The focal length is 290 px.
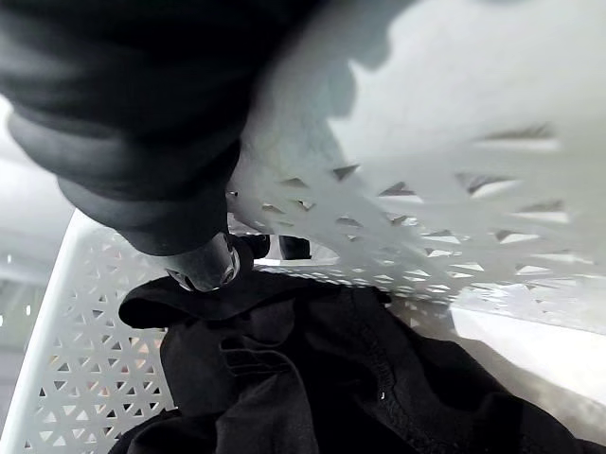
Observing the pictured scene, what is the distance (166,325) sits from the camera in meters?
0.199

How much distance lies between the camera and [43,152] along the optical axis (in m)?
0.049

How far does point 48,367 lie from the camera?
16.4cm

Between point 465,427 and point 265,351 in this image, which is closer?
point 465,427

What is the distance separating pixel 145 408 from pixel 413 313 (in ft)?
0.640

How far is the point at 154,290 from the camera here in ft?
0.570

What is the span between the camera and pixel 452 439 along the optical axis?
0.388 feet

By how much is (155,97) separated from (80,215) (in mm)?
186

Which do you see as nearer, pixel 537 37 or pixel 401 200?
pixel 537 37

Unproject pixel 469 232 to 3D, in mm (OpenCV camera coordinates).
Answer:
(42, -1, 69)

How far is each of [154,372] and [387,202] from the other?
21.7 centimetres

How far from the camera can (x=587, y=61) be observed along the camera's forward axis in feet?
0.088

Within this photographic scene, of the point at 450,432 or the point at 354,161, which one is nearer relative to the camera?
the point at 354,161

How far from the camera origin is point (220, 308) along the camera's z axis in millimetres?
171

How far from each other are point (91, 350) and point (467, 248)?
215mm

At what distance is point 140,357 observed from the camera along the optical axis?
202mm

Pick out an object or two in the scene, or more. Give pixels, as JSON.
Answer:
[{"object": "black cloth", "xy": [312, 369]}]

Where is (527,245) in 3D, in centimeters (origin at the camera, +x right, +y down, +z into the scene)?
(5.3, 0.2, 6.6)
